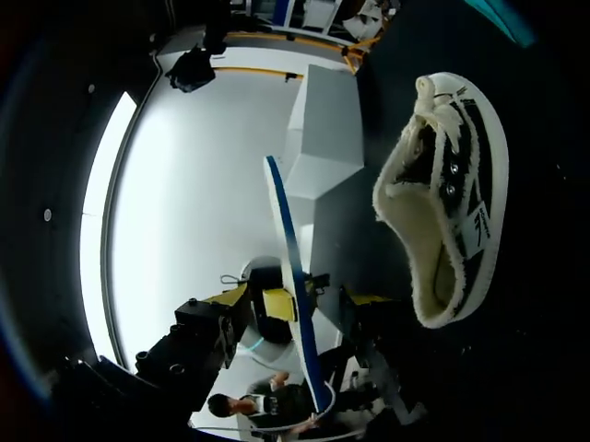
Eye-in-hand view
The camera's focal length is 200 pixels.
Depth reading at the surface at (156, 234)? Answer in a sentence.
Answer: I'd say 1.36m.
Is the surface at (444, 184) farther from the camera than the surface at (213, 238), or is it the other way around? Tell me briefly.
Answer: The surface at (213, 238), by depth.
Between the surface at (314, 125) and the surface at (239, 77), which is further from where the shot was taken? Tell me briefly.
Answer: The surface at (239, 77), I'd say.
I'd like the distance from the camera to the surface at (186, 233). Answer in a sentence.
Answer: That's 1.42m.
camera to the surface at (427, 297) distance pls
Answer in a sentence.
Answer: The depth is 0.15m.
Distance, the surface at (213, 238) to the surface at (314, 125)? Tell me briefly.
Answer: Around 1.33m, point to point.
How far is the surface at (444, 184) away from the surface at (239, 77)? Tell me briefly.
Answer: About 2.18m, straight-line.
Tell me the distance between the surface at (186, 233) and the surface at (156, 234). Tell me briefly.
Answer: Looks like 0.31m.
